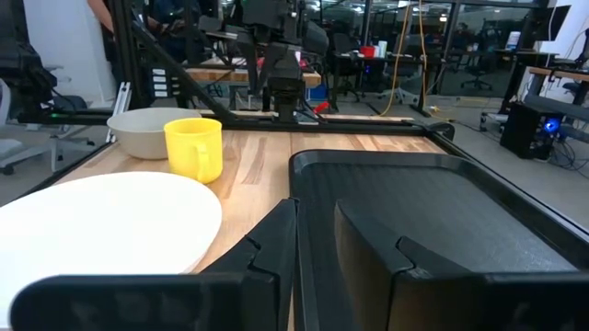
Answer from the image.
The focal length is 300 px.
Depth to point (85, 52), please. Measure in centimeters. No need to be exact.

Somewhere near 303 cm.

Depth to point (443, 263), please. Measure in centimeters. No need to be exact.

Somewhere near 6 cm.

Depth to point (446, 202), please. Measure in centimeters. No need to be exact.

Somewhere near 45 cm.

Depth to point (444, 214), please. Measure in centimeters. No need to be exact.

Somewhere near 42 cm.

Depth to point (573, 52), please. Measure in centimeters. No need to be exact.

Somewhere near 285 cm.

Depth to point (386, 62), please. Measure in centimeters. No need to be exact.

Somewhere near 362 cm.

